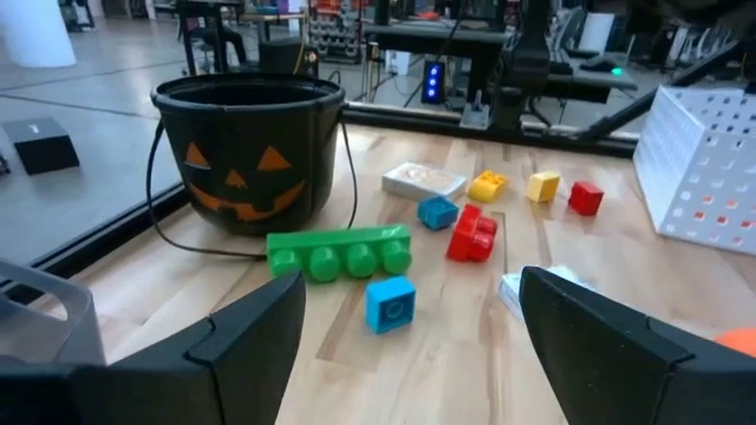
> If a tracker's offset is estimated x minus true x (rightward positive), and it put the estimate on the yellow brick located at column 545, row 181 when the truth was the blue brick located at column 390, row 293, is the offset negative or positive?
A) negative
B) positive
B
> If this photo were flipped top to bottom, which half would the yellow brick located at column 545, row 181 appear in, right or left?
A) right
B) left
A
